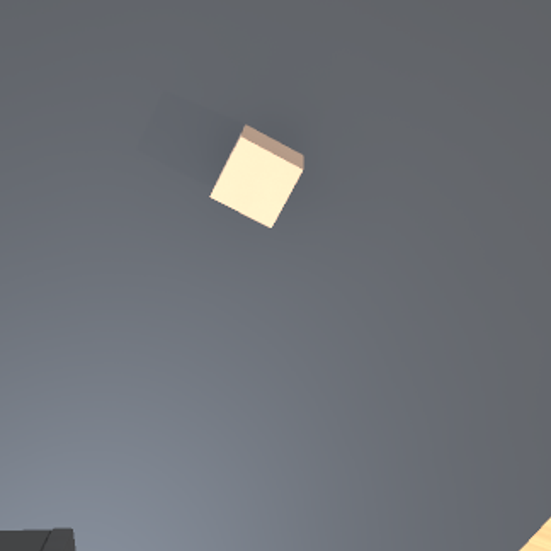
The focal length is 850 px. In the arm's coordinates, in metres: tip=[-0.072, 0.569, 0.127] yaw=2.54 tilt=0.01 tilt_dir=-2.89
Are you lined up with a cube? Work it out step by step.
Cube: pixel (259, 177)
Where the gripper would land: (335, 157)
Offset right in the image ≈ -0.027 m
Offset up in the image ≈ -0.001 m
Image right, in the arm's axes = (cos(yaw), sin(yaw)) = (cos(2.54), sin(2.54)) = (-0.824, 0.566)
Image up, in the arm's axes = (-sin(yaw), cos(yaw)) = (-0.566, -0.824)
Move = offset right × image right + offset up × image up = -0.027 × (-0.824, 0.566) + (-0.001) × (-0.566, -0.824) = (0.023, -0.014) m
New position = tip + move = (-0.072, 0.569) + (0.023, -0.014) = (-0.049, 0.555) m
Distance to move = √(0.023² + (-0.014)²) = 0.027 m
Lined up (within 0.02 m)? 0.027 ≥ 0.02, so no
